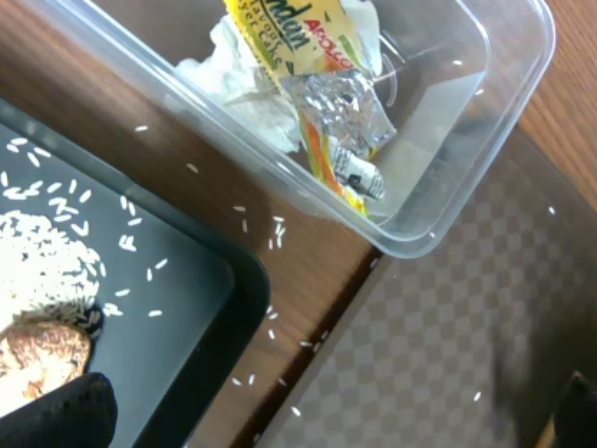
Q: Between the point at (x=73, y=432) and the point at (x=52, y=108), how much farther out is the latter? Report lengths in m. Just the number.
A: 0.146
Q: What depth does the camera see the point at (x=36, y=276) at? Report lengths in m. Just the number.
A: 0.228
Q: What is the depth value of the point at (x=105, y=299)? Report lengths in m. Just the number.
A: 0.238
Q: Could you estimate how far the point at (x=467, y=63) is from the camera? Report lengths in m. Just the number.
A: 0.236
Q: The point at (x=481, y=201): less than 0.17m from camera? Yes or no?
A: No
